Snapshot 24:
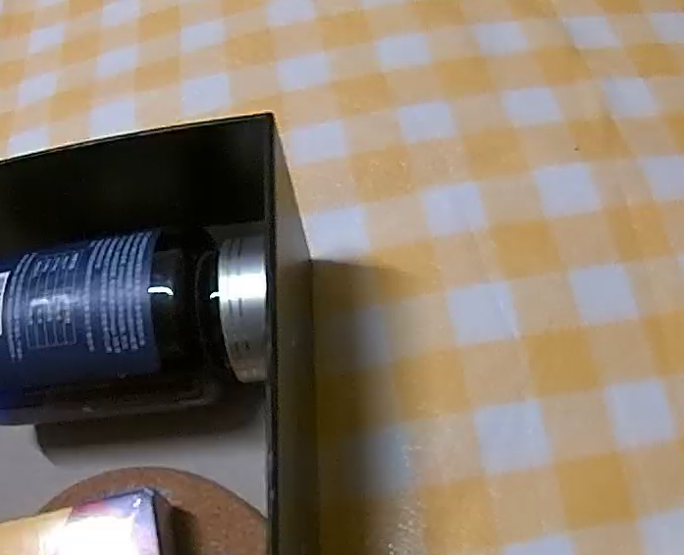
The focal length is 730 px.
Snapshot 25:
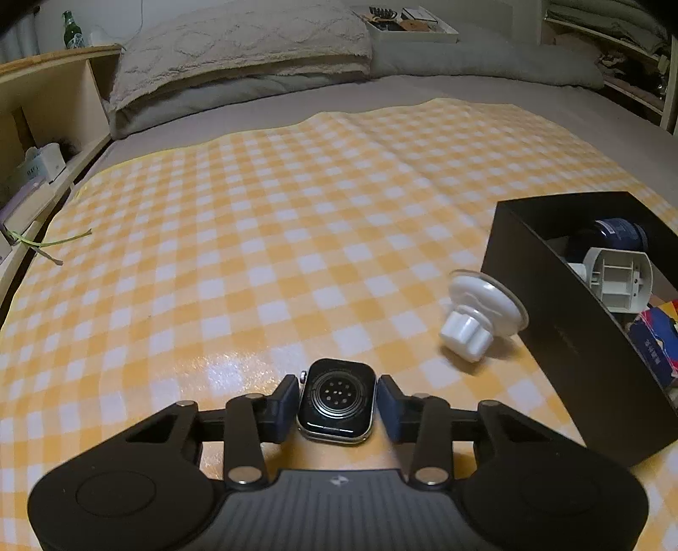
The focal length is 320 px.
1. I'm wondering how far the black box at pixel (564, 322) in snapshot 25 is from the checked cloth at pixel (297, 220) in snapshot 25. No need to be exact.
233 millimeters.
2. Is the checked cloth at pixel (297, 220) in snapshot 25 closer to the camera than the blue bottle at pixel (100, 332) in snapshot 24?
Nope.
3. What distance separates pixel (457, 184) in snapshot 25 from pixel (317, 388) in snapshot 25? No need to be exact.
291 millimeters.
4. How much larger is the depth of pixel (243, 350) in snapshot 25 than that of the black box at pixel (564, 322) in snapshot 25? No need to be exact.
42 millimeters.
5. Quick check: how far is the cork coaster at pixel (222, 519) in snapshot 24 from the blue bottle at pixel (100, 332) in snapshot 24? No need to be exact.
60 millimeters.
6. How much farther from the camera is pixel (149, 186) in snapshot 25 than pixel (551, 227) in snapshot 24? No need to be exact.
128 millimeters.
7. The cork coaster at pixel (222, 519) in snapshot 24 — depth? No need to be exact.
189 millimeters.
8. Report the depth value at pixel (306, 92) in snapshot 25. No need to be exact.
681 millimeters.
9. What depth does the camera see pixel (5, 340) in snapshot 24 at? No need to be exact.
180 millimeters.
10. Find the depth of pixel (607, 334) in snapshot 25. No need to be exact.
112 millimeters.
